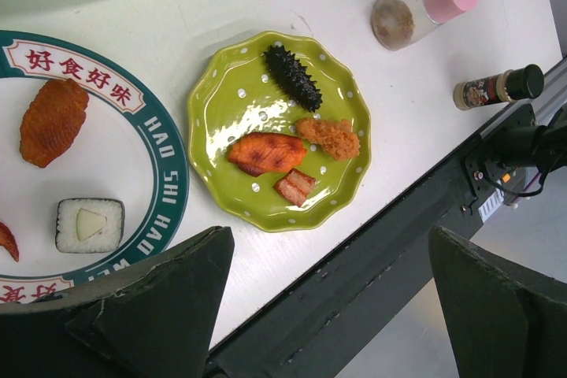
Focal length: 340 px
The straight-line distance between the gripper tips and the black-capped spice bottle is 14.7 inches.
For the fingers to line up with the green plate @ (240, 105), the hand should shift 3.4 inches to the left.
Aligning the TCP with the sushi roll @ (90, 216) requires a shift to the left.
The sushi roll @ (90, 216) lies at roughly 10.0 inches from the camera.
The depth of the green plate @ (240, 105) is 12.8 inches.
